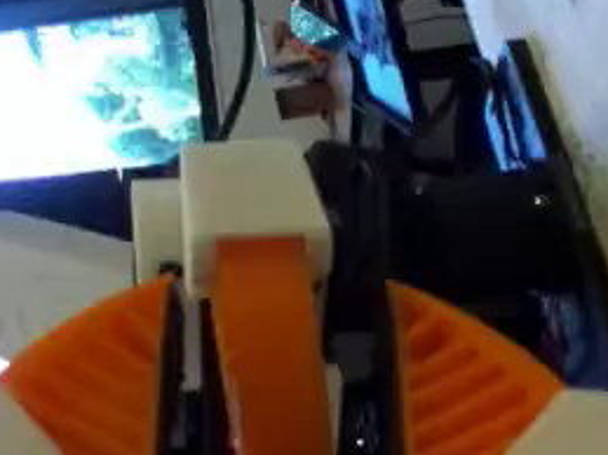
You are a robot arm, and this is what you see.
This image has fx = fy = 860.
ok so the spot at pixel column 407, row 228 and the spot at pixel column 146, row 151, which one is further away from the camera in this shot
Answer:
spot at pixel column 146, row 151
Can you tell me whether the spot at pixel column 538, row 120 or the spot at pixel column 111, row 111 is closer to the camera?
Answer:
spot at pixel column 538, row 120
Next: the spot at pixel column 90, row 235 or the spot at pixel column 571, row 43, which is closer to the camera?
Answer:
spot at pixel column 90, row 235
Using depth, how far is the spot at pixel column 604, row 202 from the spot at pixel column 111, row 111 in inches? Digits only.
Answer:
100.3
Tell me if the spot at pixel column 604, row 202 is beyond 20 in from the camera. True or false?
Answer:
false
